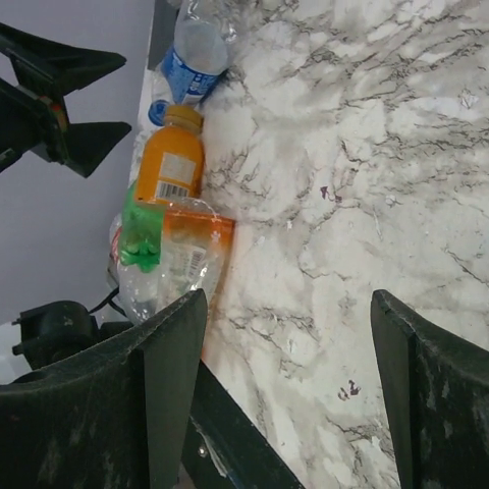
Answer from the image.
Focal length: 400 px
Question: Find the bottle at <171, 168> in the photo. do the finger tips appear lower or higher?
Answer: Lower

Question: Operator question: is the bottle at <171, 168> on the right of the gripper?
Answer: No

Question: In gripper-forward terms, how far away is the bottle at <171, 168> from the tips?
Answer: 25.4 cm

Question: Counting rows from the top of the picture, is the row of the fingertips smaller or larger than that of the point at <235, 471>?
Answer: Smaller

